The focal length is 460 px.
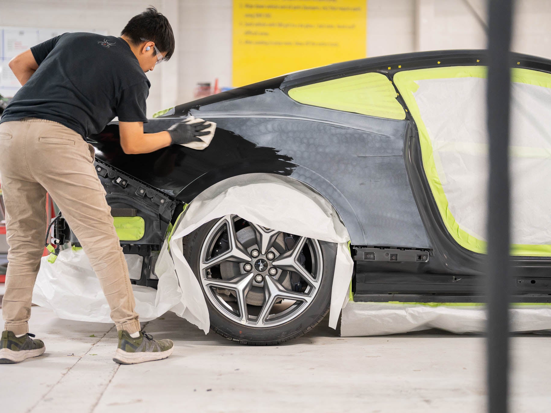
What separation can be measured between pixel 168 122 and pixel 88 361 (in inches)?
41.3

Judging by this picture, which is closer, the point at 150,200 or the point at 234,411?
the point at 234,411

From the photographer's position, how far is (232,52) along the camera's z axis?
6.34 m

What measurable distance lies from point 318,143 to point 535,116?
3.46ft

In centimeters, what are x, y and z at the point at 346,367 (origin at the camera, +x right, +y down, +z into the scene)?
(27, 62, 175)

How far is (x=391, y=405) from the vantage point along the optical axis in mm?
1393

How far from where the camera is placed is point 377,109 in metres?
2.12

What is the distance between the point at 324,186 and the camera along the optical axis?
2.04 meters

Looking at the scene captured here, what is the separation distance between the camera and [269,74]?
20.7 feet

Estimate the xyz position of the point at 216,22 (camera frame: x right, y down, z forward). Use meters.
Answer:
(-0.82, -2.55, 6.34)

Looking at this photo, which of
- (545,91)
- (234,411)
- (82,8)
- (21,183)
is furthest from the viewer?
(82,8)

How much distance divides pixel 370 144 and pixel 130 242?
1150 millimetres

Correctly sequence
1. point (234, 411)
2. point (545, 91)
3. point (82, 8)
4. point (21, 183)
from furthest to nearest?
point (82, 8) → point (545, 91) → point (21, 183) → point (234, 411)

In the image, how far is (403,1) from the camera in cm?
650

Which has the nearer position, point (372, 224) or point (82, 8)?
point (372, 224)

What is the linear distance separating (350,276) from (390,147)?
609mm

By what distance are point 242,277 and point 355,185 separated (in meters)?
0.65

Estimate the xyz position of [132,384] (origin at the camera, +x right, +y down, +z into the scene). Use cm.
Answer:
(-49, 61, 156)

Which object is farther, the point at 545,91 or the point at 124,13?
the point at 124,13

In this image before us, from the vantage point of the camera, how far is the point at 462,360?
185cm

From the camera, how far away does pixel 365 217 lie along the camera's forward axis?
203cm

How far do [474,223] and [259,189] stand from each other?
3.20 ft

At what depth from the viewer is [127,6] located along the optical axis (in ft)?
20.4
